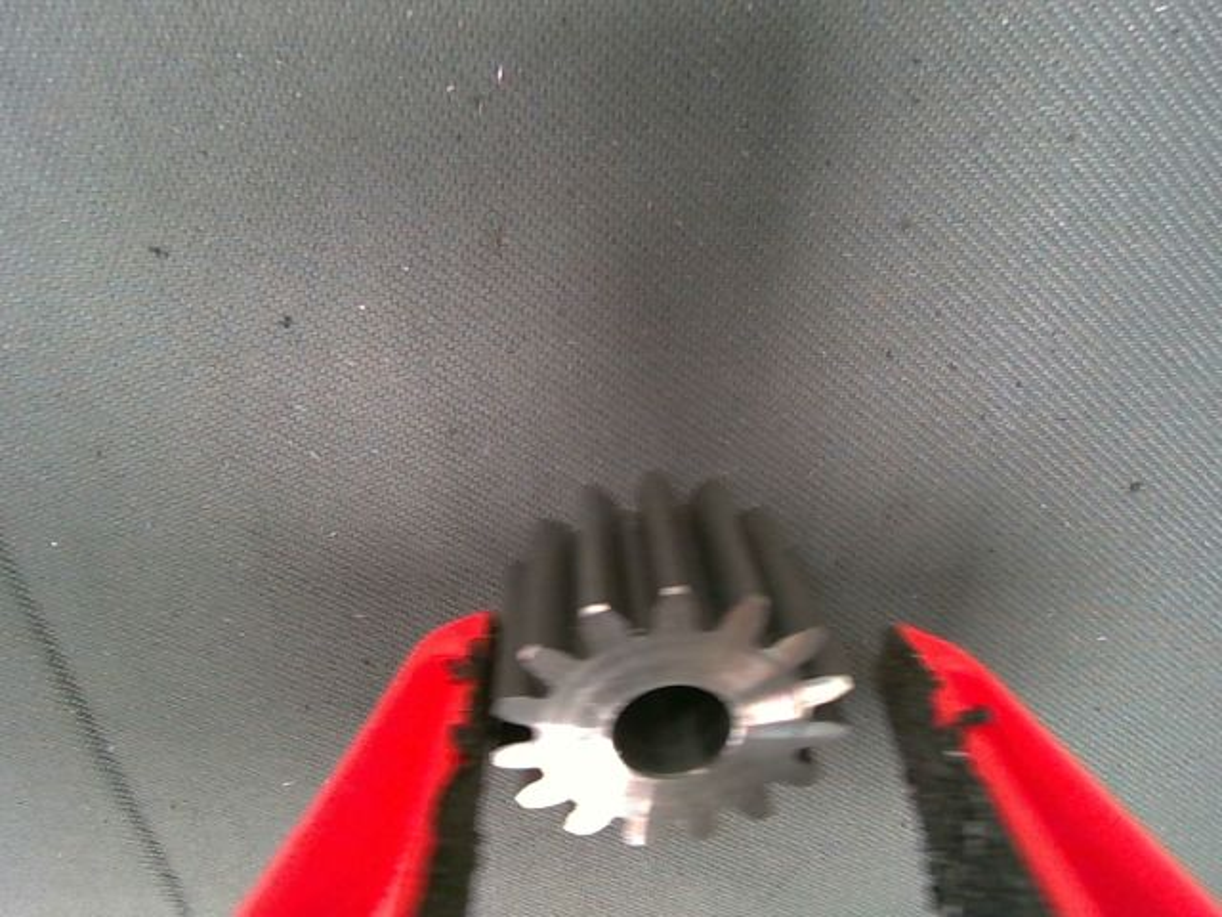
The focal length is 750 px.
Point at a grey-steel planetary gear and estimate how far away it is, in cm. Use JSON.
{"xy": [659, 726], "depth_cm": 8.6}
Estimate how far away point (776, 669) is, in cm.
7.8
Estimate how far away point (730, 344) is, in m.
0.089
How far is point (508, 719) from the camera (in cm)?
7.9
